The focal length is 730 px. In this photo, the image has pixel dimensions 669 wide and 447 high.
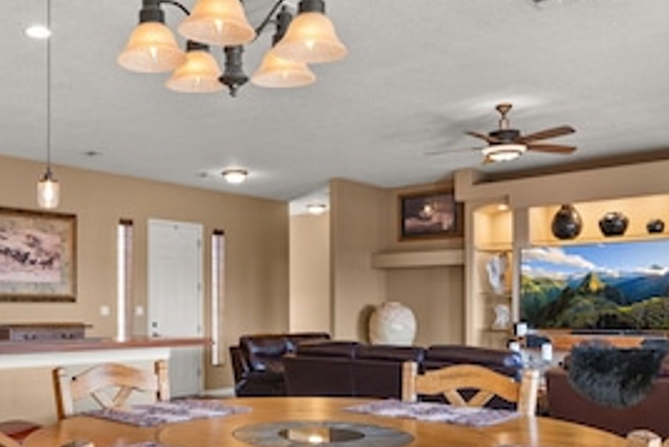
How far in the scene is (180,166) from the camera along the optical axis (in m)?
7.92

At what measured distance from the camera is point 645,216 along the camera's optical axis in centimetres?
839

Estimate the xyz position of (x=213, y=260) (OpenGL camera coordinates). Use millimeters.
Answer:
(-1625, -507, -9423)

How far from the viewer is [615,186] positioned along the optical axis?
26.2ft

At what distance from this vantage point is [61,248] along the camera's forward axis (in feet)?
24.6

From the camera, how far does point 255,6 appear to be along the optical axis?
384 cm

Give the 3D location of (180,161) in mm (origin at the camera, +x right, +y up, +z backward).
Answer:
(-1659, 642, -7670)

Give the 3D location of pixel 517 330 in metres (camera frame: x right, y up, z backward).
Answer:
(1.95, -1.23, -8.38)

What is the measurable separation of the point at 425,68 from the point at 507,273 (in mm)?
4428

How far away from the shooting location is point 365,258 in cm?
960

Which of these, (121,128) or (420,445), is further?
(121,128)

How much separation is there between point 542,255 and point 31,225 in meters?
5.57

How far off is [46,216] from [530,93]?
4.79 metres

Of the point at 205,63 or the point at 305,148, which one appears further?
the point at 305,148

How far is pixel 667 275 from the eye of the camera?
7.78m

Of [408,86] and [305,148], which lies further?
[305,148]

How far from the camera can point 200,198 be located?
926 centimetres

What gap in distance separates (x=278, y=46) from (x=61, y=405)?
4.46 feet

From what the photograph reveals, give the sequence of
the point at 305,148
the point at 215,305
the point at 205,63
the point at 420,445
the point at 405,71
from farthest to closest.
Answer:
the point at 215,305 → the point at 305,148 → the point at 405,71 → the point at 205,63 → the point at 420,445

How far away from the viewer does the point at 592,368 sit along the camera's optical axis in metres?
4.40

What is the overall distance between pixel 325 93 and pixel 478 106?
1308 mm

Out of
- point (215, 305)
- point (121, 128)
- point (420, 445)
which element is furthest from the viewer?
point (215, 305)

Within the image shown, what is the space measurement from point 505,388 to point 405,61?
294cm
